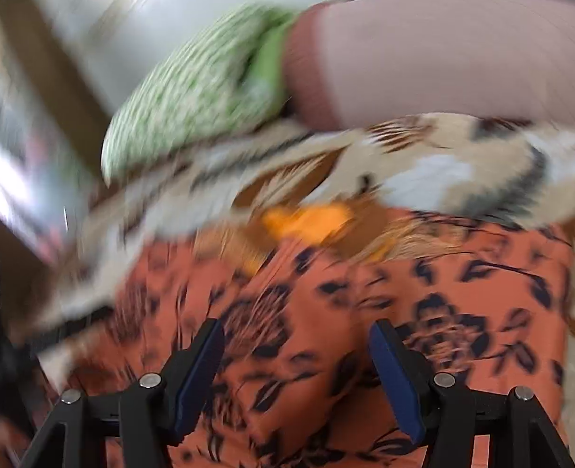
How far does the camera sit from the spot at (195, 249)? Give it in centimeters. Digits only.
32
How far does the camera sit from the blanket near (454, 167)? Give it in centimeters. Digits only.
28
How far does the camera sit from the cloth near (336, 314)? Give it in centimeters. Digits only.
17
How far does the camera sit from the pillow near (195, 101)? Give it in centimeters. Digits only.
44
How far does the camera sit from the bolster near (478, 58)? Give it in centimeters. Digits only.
29
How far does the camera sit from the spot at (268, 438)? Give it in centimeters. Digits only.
13
